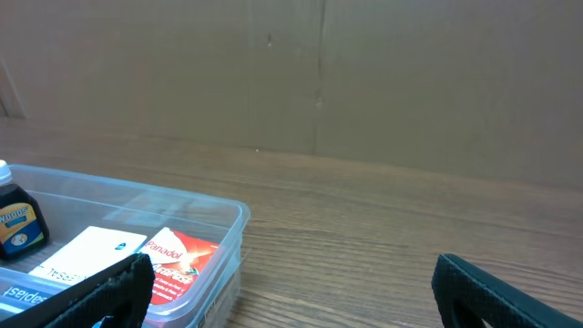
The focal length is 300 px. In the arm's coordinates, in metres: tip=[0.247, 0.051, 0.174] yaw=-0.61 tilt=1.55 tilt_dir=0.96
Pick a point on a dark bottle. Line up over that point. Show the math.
Dark bottle: at (23, 224)
Going straight down, the gripper lands: below the image
Gap right in the image: about -0.304 m
Gap up in the image: about 0.200 m
Image right, in the arm's axes = (cos(yaw), sin(yaw)) = (cos(-0.61), sin(-0.61)) = (0.820, -0.573)
Image up, in the arm's axes = (-sin(yaw), cos(yaw)) = (0.573, 0.820)
Move = gap right * image right + gap up * image up = -0.304 * (0.820, -0.573) + 0.200 * (0.573, 0.820) = (-0.135, 0.338) m
New position = tip + move = (0.247, 0.051) + (-0.135, 0.338) = (0.112, 0.389) m
Length of the move = sqrt((-0.135)^2 + 0.338^2) = 0.364 m
Already lined up (within 0.02 m)? 0.364 >= 0.02, so no
